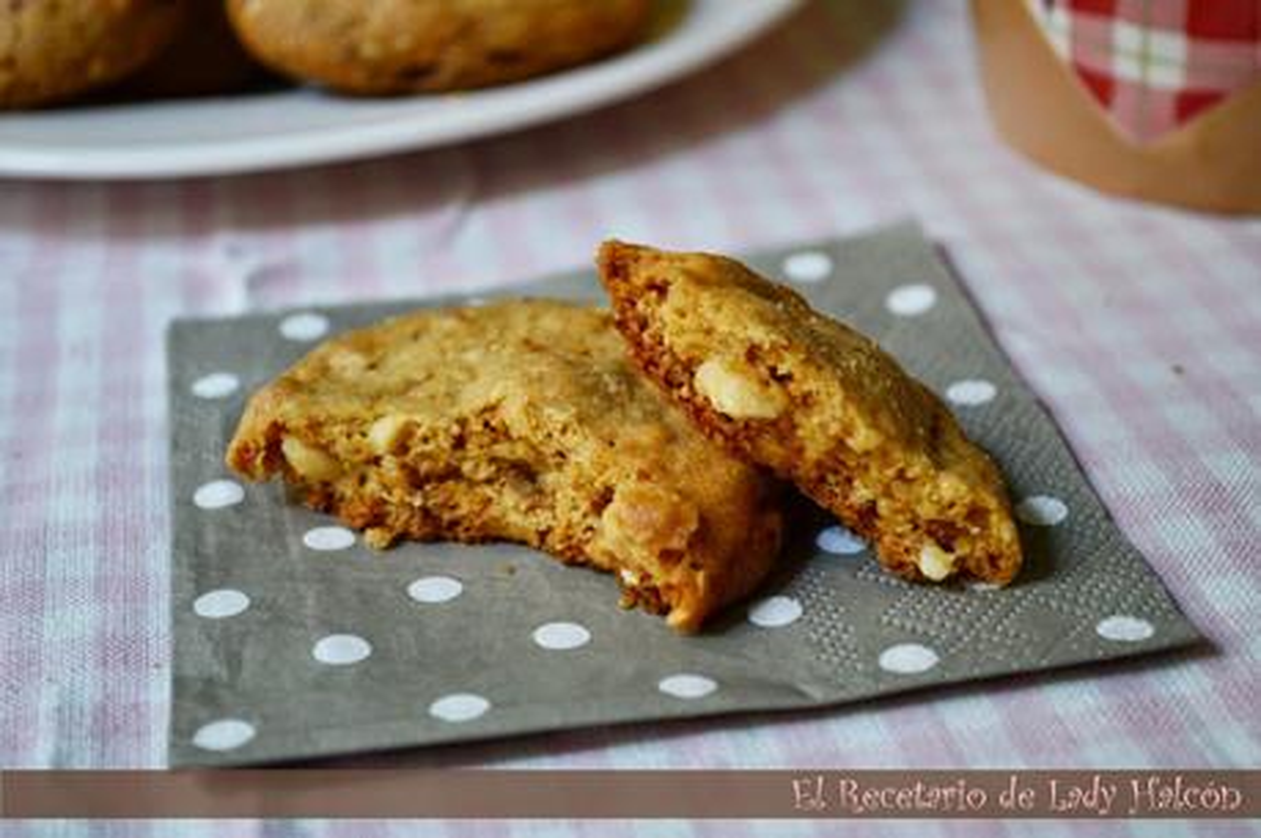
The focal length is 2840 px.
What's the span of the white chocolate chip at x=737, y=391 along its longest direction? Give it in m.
0.013 m.
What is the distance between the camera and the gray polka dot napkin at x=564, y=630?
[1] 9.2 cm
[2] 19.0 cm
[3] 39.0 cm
3
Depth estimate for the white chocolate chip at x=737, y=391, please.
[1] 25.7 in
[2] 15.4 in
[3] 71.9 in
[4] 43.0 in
2
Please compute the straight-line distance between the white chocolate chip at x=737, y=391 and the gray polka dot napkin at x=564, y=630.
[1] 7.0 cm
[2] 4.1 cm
2
